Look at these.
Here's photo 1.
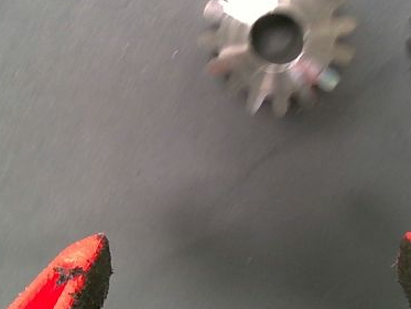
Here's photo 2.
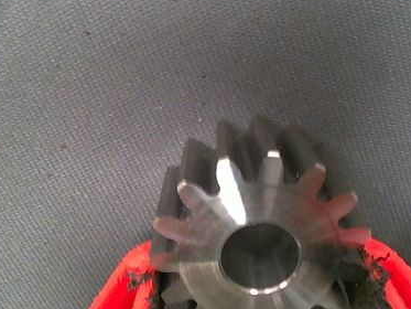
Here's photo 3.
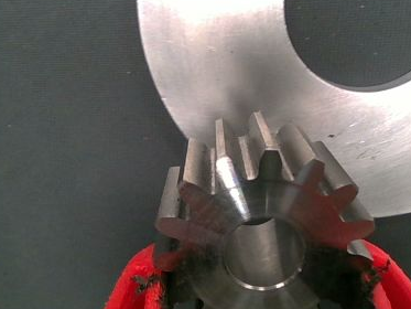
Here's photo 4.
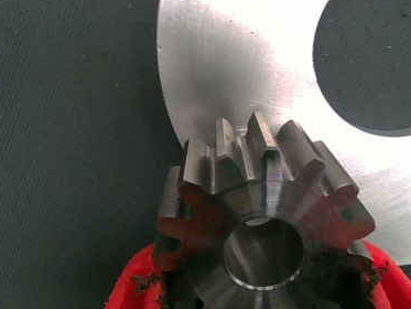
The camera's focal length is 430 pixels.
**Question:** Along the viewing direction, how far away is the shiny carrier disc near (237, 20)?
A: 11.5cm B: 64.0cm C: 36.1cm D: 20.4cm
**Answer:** A

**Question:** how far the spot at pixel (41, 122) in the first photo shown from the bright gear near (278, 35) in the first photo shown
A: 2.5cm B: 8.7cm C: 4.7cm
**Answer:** B

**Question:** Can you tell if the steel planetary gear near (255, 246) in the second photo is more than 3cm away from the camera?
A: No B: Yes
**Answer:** B

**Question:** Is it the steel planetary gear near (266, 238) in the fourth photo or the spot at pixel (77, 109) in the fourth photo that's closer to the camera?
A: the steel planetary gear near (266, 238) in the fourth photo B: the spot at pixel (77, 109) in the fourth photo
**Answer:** A

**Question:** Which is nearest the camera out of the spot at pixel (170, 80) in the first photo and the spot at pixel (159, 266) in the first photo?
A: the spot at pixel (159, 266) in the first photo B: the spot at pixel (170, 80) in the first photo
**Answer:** B

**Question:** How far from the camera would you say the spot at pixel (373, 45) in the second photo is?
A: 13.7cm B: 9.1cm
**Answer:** B

